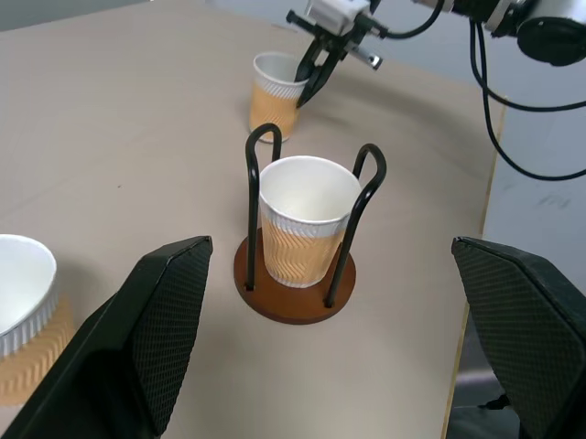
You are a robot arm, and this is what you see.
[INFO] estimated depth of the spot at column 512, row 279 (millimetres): 76
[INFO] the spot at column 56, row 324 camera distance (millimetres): 195
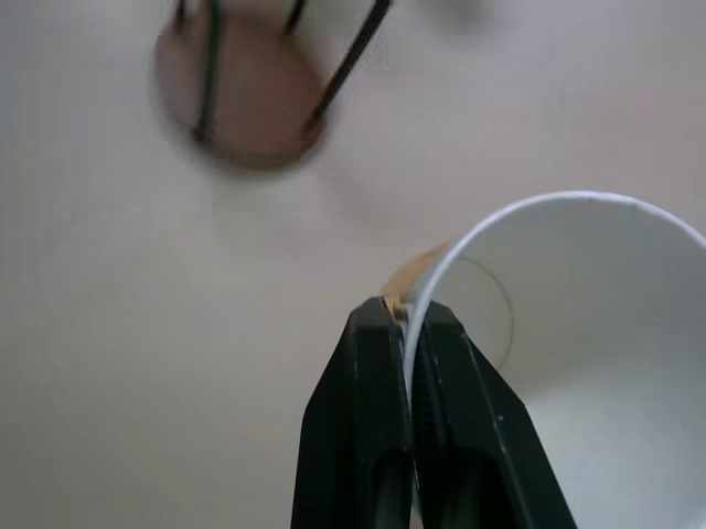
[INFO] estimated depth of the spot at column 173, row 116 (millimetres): 230
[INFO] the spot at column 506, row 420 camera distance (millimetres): 61
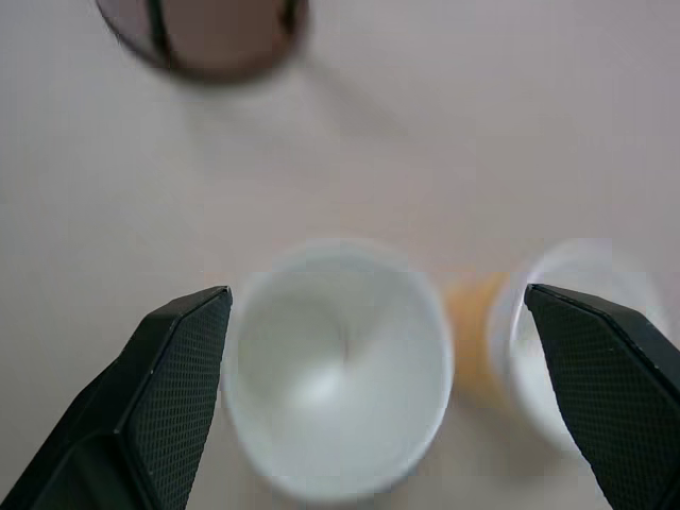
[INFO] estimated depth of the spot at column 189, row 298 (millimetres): 92
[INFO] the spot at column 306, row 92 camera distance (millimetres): 231
